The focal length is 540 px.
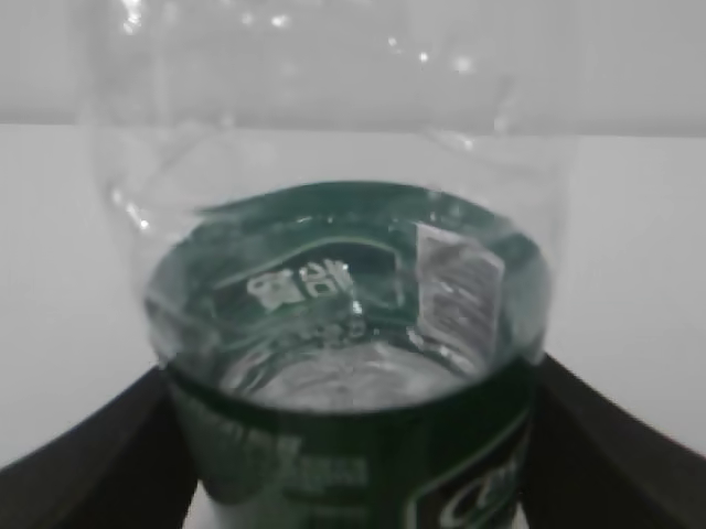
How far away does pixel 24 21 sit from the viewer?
0.327 m

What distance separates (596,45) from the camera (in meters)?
0.291

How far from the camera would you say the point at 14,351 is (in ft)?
0.639

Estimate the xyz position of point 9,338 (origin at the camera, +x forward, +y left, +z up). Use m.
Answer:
(0.200, 0.127, -0.035)

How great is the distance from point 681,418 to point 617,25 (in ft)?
0.685

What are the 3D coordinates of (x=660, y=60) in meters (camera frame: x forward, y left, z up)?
(0.289, -0.161, 0.098)

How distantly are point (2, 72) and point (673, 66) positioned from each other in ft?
1.313

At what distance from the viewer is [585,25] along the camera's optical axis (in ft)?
0.942

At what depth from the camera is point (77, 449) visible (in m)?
0.075

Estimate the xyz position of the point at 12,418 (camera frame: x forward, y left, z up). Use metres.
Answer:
(0.172, 0.108, -0.055)

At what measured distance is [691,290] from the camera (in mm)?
207

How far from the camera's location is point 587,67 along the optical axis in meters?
0.298

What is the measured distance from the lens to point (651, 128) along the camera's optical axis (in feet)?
1.030

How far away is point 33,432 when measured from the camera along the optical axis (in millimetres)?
167
